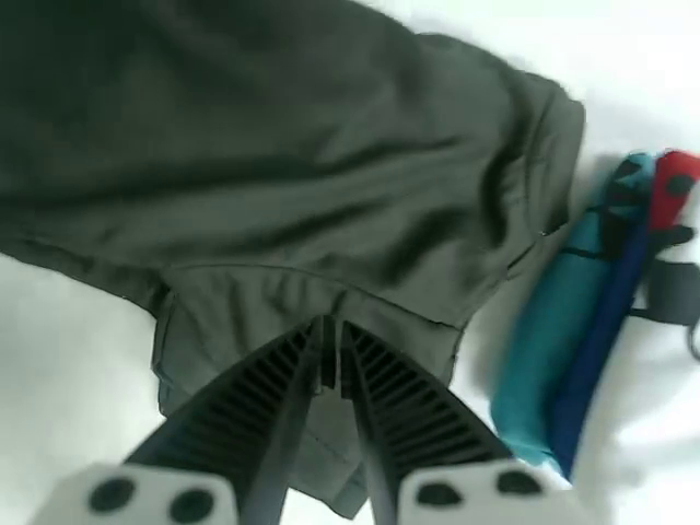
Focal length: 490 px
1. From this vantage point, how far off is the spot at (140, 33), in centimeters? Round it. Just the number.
20
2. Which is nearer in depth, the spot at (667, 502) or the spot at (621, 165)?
spot at (667, 502)
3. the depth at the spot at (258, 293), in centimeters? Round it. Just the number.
23
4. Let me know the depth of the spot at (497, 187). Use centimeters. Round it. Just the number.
22
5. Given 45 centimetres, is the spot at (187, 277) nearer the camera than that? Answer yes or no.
yes
